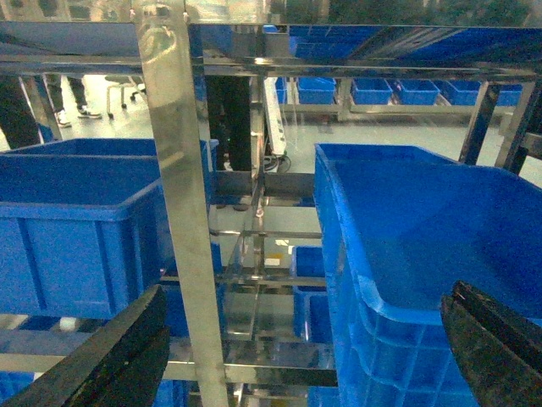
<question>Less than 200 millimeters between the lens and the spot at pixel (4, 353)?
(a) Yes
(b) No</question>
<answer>b</answer>
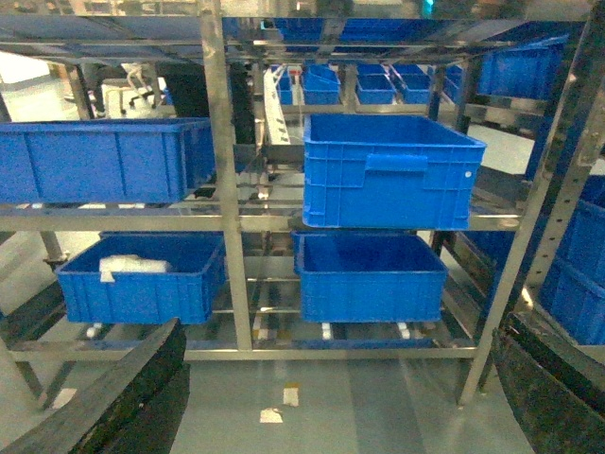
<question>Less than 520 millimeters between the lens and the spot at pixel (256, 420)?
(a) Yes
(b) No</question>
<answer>b</answer>
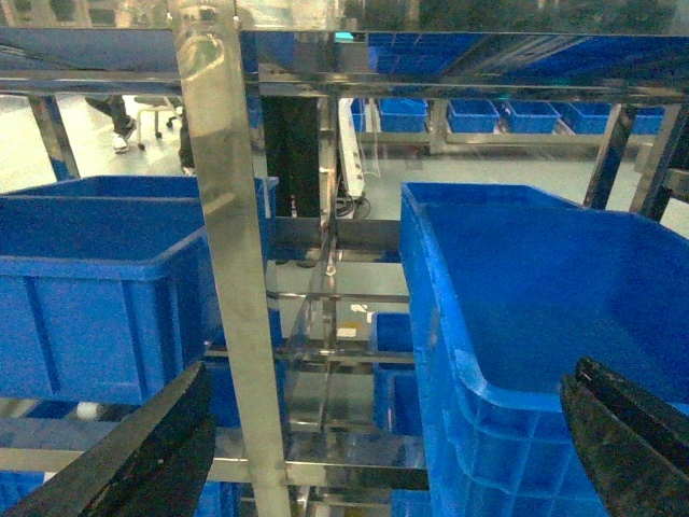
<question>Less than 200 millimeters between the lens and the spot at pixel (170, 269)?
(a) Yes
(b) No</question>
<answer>b</answer>
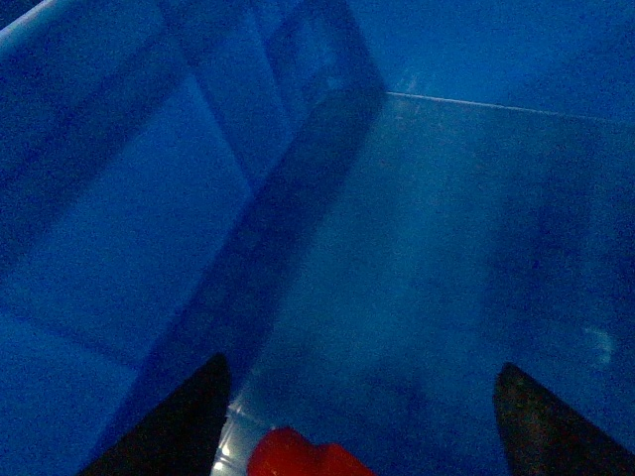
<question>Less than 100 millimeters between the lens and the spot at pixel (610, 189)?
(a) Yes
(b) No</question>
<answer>b</answer>
